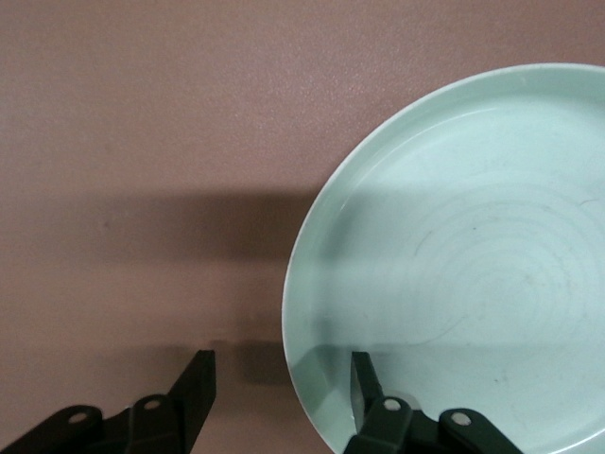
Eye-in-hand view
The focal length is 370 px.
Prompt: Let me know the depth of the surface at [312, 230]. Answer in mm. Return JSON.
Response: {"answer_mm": 141}

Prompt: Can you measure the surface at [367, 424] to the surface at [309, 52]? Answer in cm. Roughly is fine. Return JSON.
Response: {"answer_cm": 13}

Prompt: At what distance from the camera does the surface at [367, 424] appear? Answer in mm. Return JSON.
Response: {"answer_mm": 102}

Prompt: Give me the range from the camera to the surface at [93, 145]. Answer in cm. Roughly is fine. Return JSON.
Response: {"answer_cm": 14}

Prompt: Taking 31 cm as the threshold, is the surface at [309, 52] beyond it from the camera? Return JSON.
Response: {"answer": false}

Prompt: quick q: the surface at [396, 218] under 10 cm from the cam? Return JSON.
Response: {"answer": false}

